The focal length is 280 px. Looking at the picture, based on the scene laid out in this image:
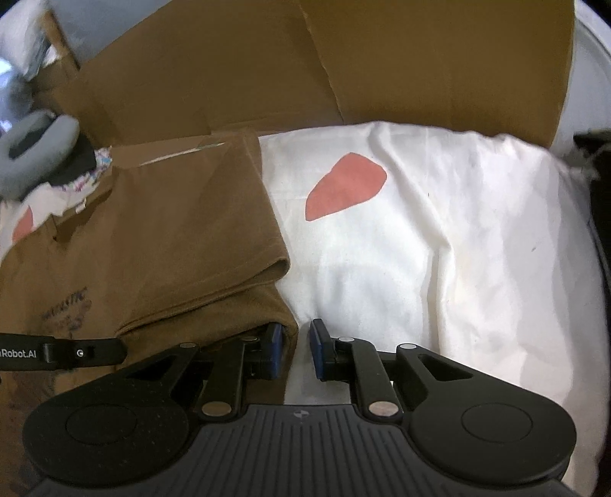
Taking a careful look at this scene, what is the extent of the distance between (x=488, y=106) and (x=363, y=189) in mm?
150

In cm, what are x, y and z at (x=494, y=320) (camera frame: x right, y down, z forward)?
(10.6, 3.3, 12.8)

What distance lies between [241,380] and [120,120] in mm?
601

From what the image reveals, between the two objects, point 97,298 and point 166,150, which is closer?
point 97,298

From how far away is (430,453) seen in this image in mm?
41

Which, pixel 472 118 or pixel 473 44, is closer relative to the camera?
pixel 473 44

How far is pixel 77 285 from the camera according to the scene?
0.764ft

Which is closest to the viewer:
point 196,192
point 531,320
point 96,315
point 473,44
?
point 531,320

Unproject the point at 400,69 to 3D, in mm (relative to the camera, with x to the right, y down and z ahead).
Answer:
(87, -169, 199)

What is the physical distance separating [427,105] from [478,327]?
20.5cm

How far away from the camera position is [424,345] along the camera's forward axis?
0.444ft

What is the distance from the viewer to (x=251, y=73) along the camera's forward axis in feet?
0.904

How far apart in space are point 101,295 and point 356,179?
0.247 m

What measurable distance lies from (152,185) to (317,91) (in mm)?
211

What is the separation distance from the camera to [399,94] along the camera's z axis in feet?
0.735

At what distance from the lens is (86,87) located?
0.369 meters

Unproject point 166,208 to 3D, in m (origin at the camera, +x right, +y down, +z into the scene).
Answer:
(-0.132, -0.051, 0.252)

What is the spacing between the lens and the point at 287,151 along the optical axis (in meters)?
0.264

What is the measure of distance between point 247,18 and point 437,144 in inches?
9.13

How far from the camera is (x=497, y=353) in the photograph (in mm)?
118

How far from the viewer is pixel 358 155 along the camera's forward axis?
0.231 meters

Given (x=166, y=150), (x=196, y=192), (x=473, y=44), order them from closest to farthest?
(x=473, y=44)
(x=196, y=192)
(x=166, y=150)

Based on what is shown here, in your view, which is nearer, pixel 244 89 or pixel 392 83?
pixel 392 83
